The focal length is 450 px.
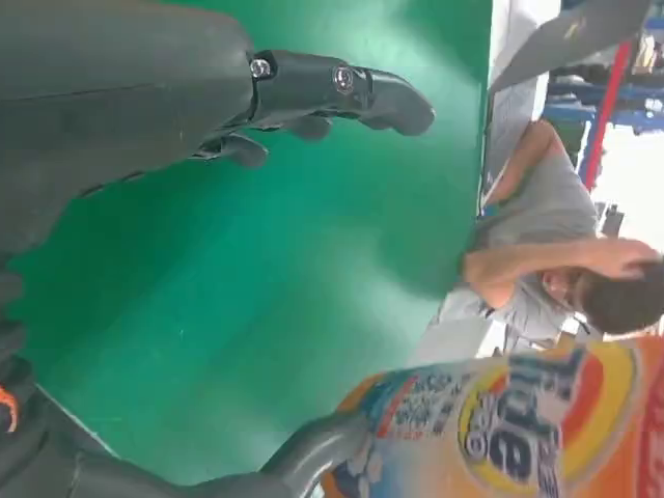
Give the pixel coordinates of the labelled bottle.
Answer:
(553,425)

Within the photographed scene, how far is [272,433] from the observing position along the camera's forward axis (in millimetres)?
514

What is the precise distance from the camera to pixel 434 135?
71.0 cm

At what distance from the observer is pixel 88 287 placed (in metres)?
0.288

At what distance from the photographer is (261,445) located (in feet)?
1.651
